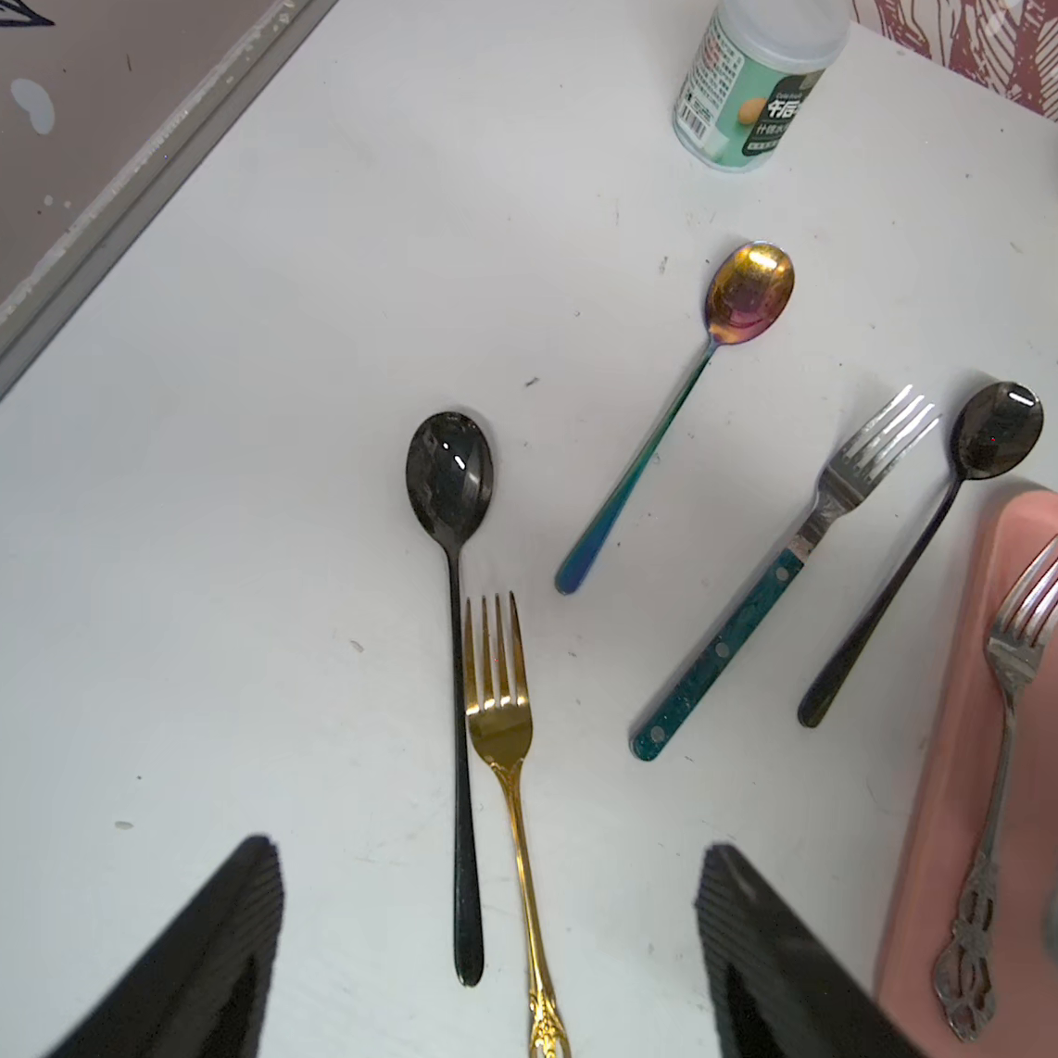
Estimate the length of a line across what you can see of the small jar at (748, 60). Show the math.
Physical span ≈ 6.3 cm
Edge pixels: (700, 40), (813, 87)
Apparent span = √((813 − 700)² + (87 − 40)²) = 122 px
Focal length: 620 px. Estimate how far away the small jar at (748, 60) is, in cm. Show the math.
Distance = focal length × physical span ÷ apparent span = 620 × 6.3 ÷ 122 = 32.0 cm
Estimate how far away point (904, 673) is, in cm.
29.0
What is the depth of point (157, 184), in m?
0.352
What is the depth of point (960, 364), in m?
0.351
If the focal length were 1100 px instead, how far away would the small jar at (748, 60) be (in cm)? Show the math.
Distance = focal length × physical span ÷ apparent span = 1100 × 6.3 ÷ 122 = 56.8 cm
